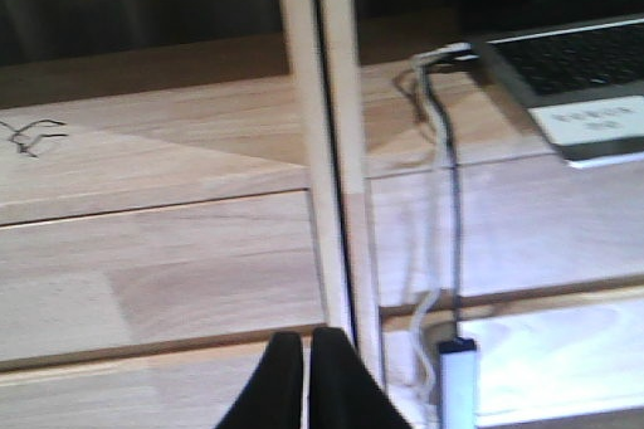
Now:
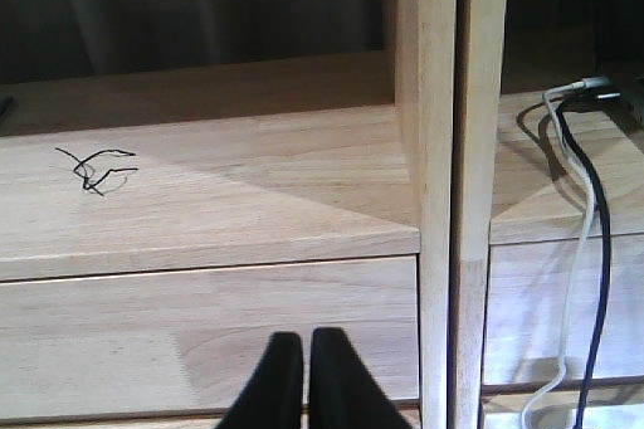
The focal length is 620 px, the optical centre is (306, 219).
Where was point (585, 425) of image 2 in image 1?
[465, 335]
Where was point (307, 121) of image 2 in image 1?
[220, 91]
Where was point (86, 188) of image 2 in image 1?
[21, 151]
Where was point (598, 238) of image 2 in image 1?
[449, 168]
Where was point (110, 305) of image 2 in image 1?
[47, 249]
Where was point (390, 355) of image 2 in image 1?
[297, 282]
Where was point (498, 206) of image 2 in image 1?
[371, 146]
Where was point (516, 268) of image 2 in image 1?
[390, 198]
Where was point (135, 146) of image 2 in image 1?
[65, 117]
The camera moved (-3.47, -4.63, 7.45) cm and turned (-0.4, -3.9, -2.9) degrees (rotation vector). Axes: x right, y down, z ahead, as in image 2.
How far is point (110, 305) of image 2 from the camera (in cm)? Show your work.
Same point in image 1: (47, 249)
Lens distortion: small
With the camera's turn undone = (47, 249) rotated by (0.4, 3.9, 2.9) degrees = (94, 232)
Parallax in y = 232 - 305 = -73 px
Pixels from centre = 232 - 219 = 13 px
Depth = (focal length * move down - pixels from centre * move ahead) / parallax = (620 * (-4.63) - 13 * 7.45) / (-73) = (-2870.6 - 96.85) / (-73) = -2967.45 / (-73) = 40.6 cm
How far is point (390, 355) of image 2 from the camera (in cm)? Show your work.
Same point in image 1: (297, 282)
Lens distortion: small
With the camera's turn undone = (297, 282) rotated by (0.4, 3.9, 2.9) degrees = (336, 278)
Parallax in y = 278 - 355 = -77 px
Pixels from centre = 278 - 219 = 59 px
Depth = (focal length * move down - pixels from centre * move ahead) / parallax = (620 * (-4.63) - 59 * 7.45) / (-77) = (-2870.6 - 439.55) / (-77) = -3310.15 / (-77) = 43.0 cm
